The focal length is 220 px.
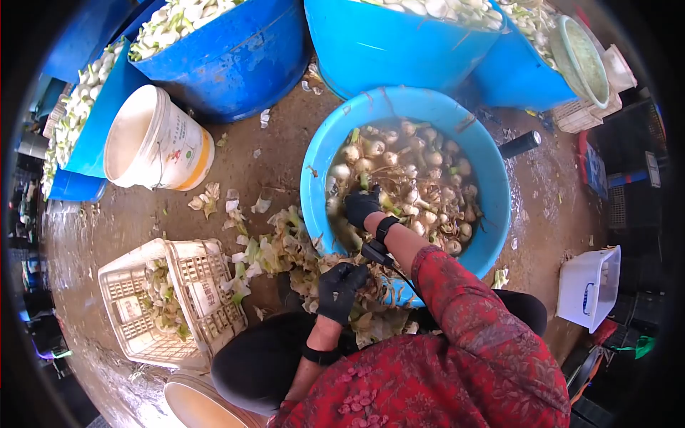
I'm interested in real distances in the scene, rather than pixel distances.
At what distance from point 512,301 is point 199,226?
919 millimetres

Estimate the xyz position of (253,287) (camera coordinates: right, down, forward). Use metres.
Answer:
(-0.302, 0.217, 0.677)

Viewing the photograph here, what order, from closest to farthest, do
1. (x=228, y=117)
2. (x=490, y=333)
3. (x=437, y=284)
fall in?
1. (x=490, y=333)
2. (x=437, y=284)
3. (x=228, y=117)

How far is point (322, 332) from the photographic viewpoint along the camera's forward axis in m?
0.30

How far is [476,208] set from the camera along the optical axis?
556mm

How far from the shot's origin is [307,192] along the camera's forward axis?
1.565 ft

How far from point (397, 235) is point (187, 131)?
649 millimetres

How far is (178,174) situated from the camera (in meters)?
0.53

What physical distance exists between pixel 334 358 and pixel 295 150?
0.60 meters

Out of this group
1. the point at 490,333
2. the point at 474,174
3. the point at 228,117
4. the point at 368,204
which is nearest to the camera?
the point at 490,333

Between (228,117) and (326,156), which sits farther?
(228,117)

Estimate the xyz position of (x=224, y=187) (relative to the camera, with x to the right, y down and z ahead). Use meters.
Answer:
(-0.405, -0.122, 0.673)

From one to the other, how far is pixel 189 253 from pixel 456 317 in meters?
0.61

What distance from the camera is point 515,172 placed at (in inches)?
25.46

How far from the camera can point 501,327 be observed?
0.17 meters

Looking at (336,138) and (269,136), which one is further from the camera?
(269,136)

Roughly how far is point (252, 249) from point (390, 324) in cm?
48.1

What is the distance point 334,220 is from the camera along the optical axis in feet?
1.86

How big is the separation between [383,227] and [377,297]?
0.15 meters

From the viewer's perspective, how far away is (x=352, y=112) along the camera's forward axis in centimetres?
50.2

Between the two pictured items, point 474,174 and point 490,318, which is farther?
point 474,174

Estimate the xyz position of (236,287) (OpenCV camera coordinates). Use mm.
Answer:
(-349, 211, 642)

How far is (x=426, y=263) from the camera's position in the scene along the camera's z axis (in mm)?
327
